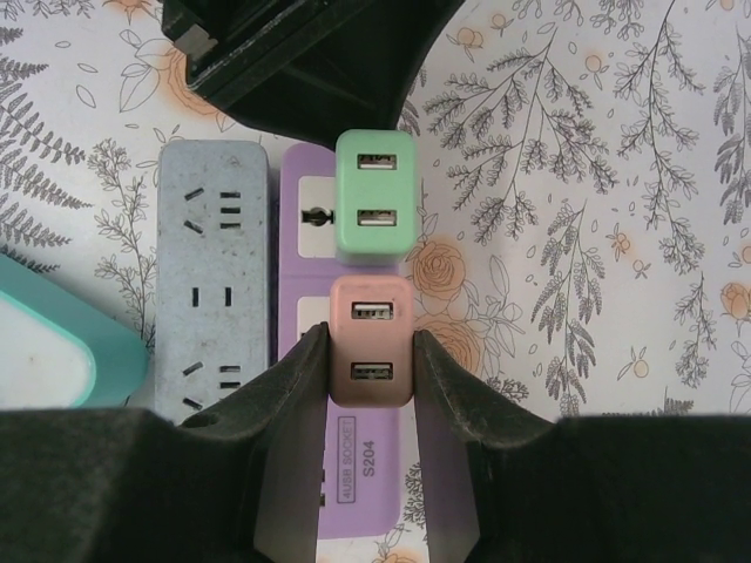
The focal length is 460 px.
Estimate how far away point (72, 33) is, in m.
0.213
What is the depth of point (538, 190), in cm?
23.3
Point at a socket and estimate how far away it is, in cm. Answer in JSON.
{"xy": [215, 298], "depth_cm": 18.4}
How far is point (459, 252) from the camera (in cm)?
22.6
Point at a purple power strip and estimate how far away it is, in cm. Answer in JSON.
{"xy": [360, 487], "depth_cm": 18.2}
